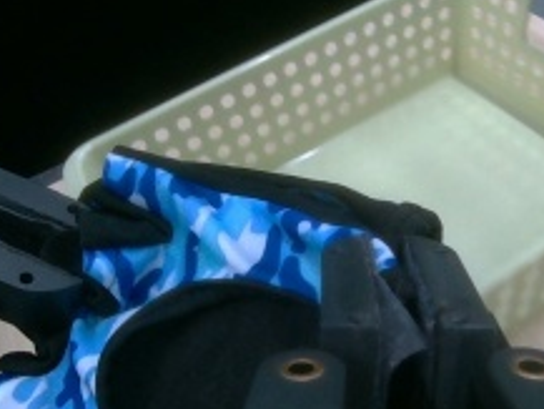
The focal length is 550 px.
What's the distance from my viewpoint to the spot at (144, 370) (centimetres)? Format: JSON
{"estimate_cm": 9.8}
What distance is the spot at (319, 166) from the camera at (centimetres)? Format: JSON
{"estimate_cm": 38.3}
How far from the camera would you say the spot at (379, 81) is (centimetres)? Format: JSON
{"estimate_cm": 38.9}
